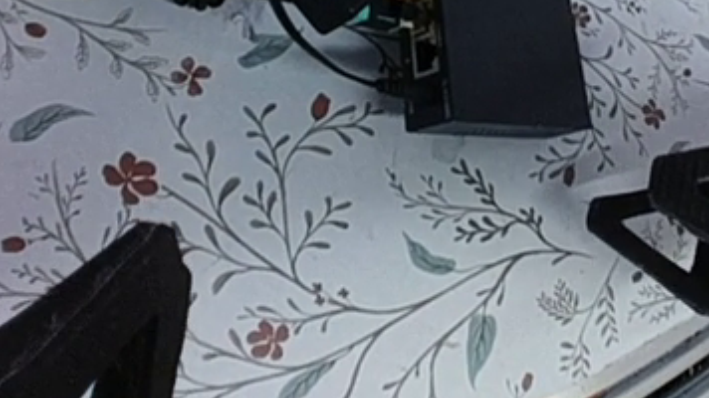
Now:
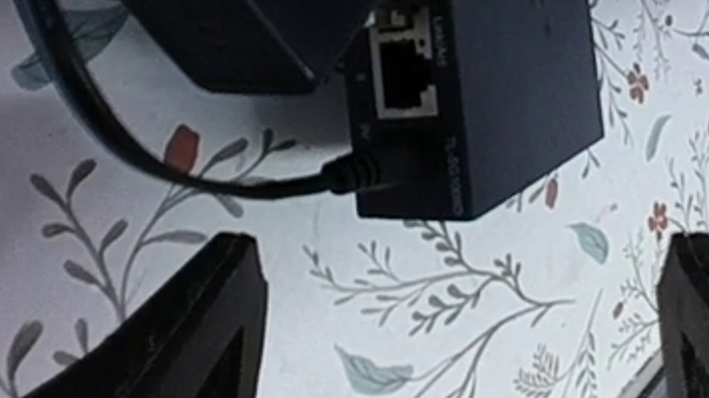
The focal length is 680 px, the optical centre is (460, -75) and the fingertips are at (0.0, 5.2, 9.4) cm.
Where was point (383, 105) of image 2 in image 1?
[416, 71]
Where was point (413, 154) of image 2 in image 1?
[427, 90]
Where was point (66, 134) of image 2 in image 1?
[261, 90]
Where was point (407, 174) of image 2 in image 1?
[421, 97]
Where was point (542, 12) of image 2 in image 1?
[524, 37]
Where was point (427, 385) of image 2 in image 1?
[466, 278]
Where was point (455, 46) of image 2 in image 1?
[445, 36]
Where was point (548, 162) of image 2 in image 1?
[522, 118]
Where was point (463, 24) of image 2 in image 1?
[450, 27]
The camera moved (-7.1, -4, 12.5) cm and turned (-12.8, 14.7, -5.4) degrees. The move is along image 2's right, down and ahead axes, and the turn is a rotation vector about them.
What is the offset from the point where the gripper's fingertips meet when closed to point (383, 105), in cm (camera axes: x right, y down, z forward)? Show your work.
Same point in image 1: (416, 71)
Lens distortion: small
Without the rotation = (416, 71) rotated by (12.8, -14.7, 5.4) degrees = (229, -94)
Parallax in y = -94 − 105 = -199 px
Pixels from centre = -94 − (-75) = -19 px
Depth = (focal length × move down − pixels from centre × move ahead) ÷ parallax = (680 × (-4) − (-19) × 12.5) ÷ (-199) = (-2720 − (-237.5)) ÷ (-199) = -2482.5 ÷ (-199) = 12.5 cm
Right of the camera = (x − centre x) × depth ÷ focal length = (383 − 460) × 12.5 ÷ 680 = -1.4 cm
Down from the camera = (y − centre y) × depth ÷ focal length = (105 − (-75)) × 12.5 ÷ 680 = 3.3 cm
From the fingertips = (right, down, depth) − fingertips = (-1.4, 3.3, 12.5) − (0.0, 5.2, 9.4) = (-1.4, -1.9, 3.1) cm
Would closing now pinch that exact spot? no
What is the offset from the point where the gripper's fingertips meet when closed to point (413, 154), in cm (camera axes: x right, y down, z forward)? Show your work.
Same point in image 1: (427, 90)
Lens distortion: small
Without the rotation = (427, 90) rotated by (12.8, -14.7, 5.4) degrees = (240, -74)
Parallax in y = -74 − 154 = -228 px
Pixels from centre = -74 − (-75) = 1 px
Depth = (focal length × move down − pixels from centre × move ahead) ÷ parallax = (680 × (-4) − 1 × 12.5) ÷ (-228) = (-2720 − 12.5) ÷ (-228) = -2732.5 ÷ (-228) = 12.0 cm
Right of the camera ≈ -0.9 cm
Down from the camera ≈ 4.2 cm
From the fingertips = (right, down, depth) − fingertips = (-0.9, 4.2, 12.0) − (0.0, 5.2, 9.4) = (-0.9, -1.0, 2.6) cm
Would closing now pinch that exact spot? no
